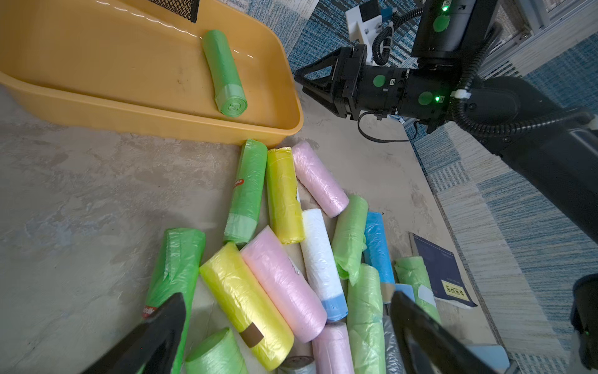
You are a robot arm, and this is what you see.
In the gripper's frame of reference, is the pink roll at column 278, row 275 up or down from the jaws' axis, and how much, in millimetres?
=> down by 117 millimetres
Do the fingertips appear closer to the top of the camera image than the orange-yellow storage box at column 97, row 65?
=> nope
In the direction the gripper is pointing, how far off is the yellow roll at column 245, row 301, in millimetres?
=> 81 millimetres
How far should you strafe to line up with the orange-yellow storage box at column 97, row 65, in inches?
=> left by 10.0 inches
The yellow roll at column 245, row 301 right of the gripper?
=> nope
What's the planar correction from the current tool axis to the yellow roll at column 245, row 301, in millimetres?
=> left by 46 millimetres, down by 117 millimetres
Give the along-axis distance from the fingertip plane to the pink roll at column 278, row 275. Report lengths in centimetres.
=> 11.2 centimetres
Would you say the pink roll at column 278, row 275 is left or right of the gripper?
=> left
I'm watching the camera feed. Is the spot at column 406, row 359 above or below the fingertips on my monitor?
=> below
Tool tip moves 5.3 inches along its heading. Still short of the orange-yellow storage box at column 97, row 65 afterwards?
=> yep
